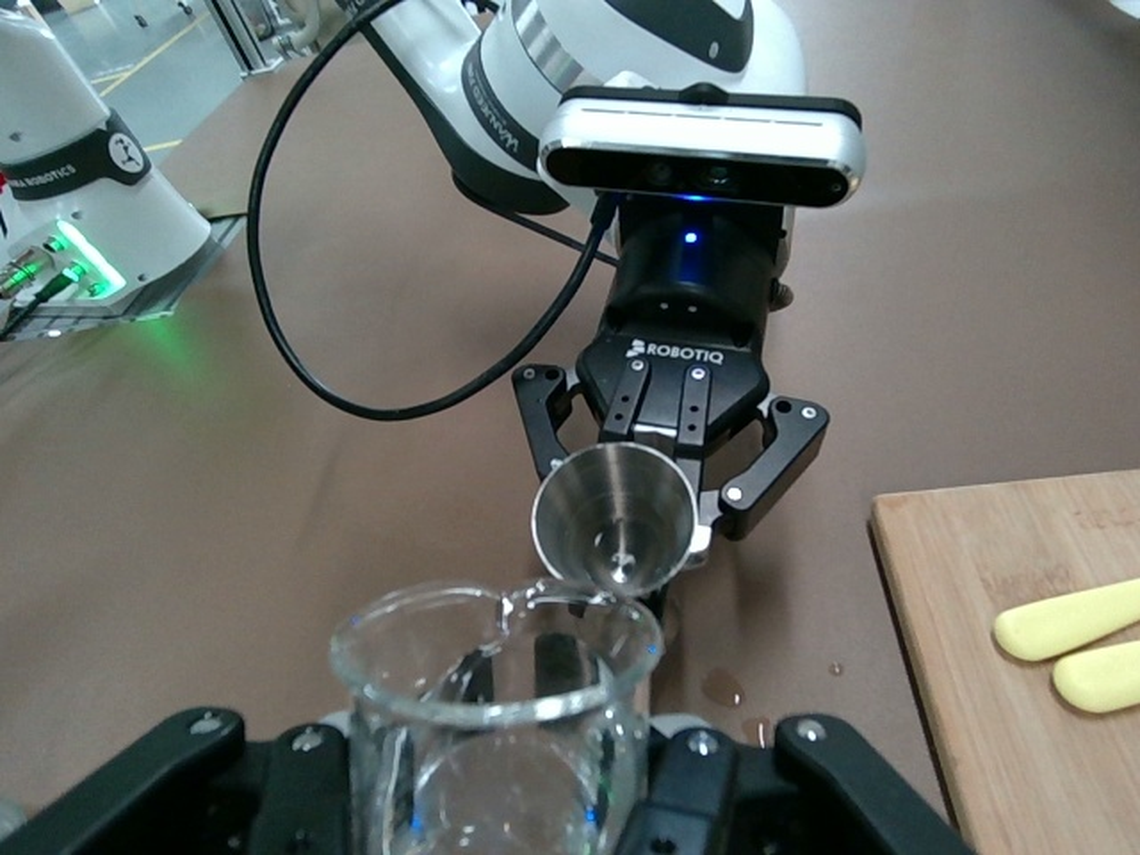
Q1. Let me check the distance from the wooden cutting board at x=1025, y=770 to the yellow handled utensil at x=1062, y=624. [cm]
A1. roughly 6.2 centimeters

